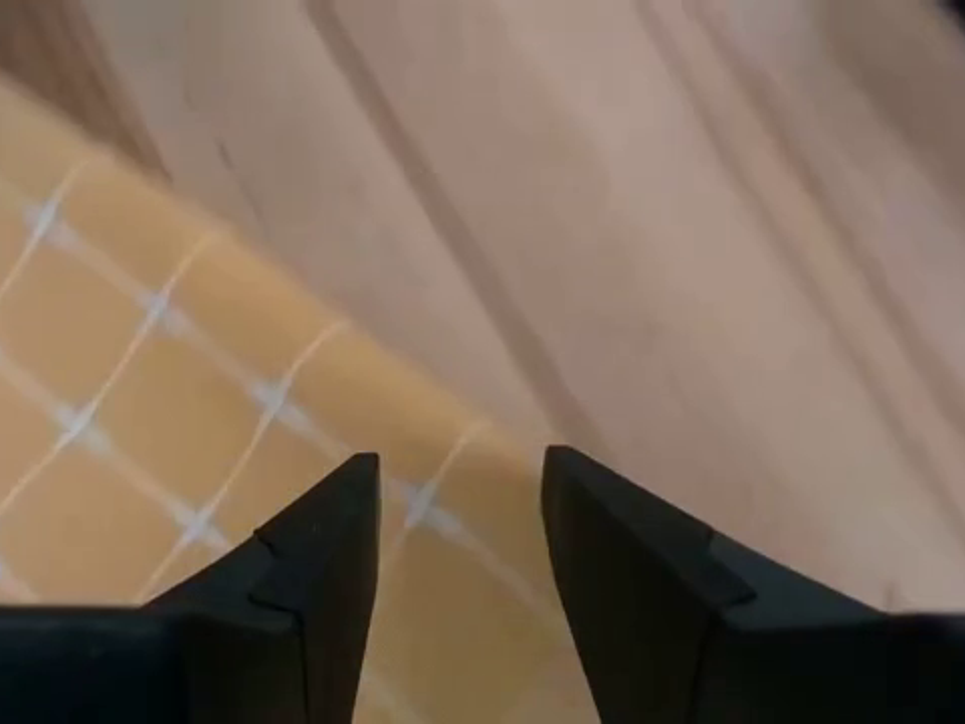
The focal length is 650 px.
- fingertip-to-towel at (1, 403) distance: 108 millimetres
